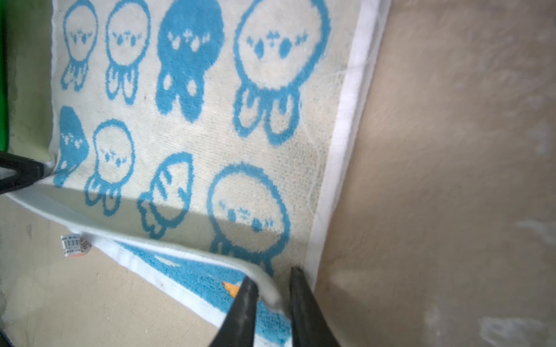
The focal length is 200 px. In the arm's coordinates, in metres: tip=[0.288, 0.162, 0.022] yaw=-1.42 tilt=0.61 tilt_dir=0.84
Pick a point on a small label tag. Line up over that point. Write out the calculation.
Small label tag: pixel (76, 246)
Spot straight below the gripper: (272, 282)
Error right in the image ≈ -0.186 m
Error up in the image ≈ -0.012 m, ignoring height (the point only appears above the landing spot because of the viewpoint)
Image right, in the arm's axes = (cos(yaw), sin(yaw)) = (cos(-1.42), sin(-1.42)) = (0.150, -0.989)
Image up, in the arm's axes = (-sin(yaw), cos(yaw)) = (0.989, 0.150)
Move = error right * image right + error up * image up = -0.186 * (0.150, -0.989) + (-0.012) * (0.989, 0.150) = (-0.040, 0.182) m
New position = tip + move = (0.288, 0.162) + (-0.040, 0.182) = (0.248, 0.344) m
Distance to move = sqrt((-0.040)^2 + 0.182^2) = 0.186 m
Lined up already (within 0.02 m)? 0.186 >= 0.02, so no
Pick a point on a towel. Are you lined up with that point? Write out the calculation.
Towel: pixel (209, 97)
Spot straight below the gripper: (272, 282)
Error right in the image ≈ -0.038 m
Error up in the image ≈ 0.089 m
Image right, in the arm's axes = (cos(yaw), sin(yaw)) = (cos(-1.42), sin(-1.42)) = (0.150, -0.989)
Image up, in the arm's axes = (-sin(yaw), cos(yaw)) = (0.989, 0.150)
Move = error right * image right + error up * image up = -0.038 * (0.150, -0.989) + 0.089 * (0.989, 0.150) = (0.082, 0.051) m
New position = tip + move = (0.288, 0.162) + (0.082, 0.051) = (0.370, 0.213) m
Distance to move = sqrt(0.082^2 + 0.051^2) = 0.097 m
Lined up (within 0.02 m)? 0.097 >= 0.02, so no
